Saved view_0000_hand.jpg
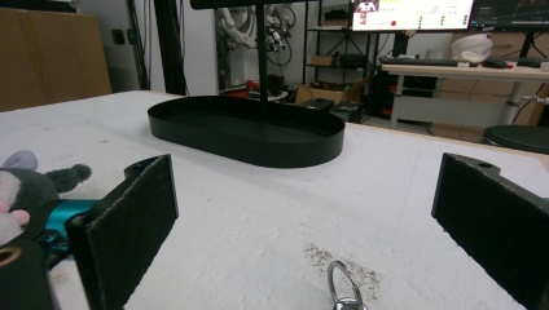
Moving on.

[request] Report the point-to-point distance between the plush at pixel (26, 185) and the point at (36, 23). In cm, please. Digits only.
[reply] 197.6
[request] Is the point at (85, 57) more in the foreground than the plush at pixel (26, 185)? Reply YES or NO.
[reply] NO.
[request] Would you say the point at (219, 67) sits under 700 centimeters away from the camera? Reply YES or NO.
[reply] YES.
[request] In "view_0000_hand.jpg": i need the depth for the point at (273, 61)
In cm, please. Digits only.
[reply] 339.6
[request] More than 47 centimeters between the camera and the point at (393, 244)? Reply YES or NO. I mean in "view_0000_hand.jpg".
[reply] NO.
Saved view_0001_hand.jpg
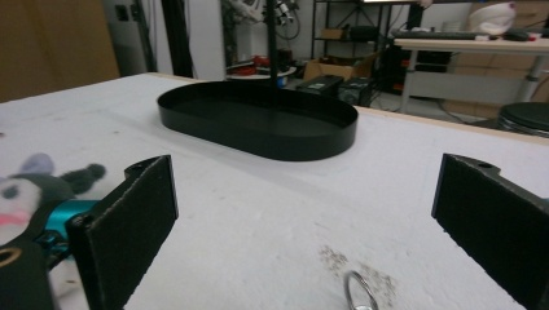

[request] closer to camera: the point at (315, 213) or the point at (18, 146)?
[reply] point at (315, 213)
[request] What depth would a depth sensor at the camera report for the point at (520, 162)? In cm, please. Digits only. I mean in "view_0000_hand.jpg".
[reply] 32.8
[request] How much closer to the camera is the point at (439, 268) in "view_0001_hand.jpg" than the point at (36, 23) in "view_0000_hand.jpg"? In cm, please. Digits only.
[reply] 139.1
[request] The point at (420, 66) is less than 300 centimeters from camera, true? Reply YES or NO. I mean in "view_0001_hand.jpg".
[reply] YES.
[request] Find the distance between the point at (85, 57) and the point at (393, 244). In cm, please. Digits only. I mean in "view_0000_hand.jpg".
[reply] 217.5
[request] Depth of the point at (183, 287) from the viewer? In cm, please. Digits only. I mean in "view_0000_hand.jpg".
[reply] 15.9
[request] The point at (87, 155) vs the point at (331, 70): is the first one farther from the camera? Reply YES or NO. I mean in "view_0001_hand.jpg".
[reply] NO.
